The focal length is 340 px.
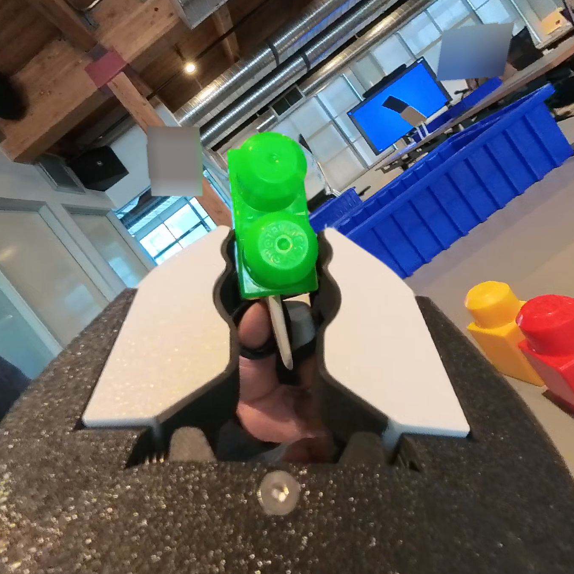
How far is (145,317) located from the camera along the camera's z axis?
0.277 ft

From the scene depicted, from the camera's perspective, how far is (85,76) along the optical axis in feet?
9.18

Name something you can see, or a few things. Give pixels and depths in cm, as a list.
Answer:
- blue ribbed bin (455, 193): 47.4 cm

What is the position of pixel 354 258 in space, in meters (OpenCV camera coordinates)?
(0.022, -0.010, 0.110)

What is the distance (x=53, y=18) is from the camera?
7.210ft

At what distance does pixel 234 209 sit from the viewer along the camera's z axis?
0.457 ft

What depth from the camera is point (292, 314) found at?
0.22m

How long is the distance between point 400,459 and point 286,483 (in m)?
0.03

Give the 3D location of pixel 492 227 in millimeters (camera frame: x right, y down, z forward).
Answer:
(267, -82, 448)

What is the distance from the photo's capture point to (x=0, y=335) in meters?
2.08

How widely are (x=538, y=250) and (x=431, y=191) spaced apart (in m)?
0.17

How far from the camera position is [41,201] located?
2958mm

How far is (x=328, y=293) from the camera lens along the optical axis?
0.10 m

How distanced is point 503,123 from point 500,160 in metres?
0.05

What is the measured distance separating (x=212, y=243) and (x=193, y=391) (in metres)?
0.06
